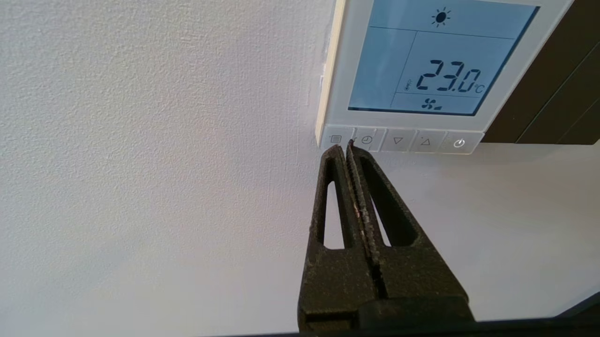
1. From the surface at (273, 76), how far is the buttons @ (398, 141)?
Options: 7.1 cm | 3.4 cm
7.1 cm
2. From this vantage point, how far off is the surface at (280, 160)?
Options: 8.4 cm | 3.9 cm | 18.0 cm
18.0 cm
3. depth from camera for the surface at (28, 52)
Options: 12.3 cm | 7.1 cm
12.3 cm
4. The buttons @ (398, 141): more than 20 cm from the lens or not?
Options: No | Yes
No
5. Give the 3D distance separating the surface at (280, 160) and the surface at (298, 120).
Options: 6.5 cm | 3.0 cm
3.0 cm
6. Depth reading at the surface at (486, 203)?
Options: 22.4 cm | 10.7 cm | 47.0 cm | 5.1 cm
22.4 cm
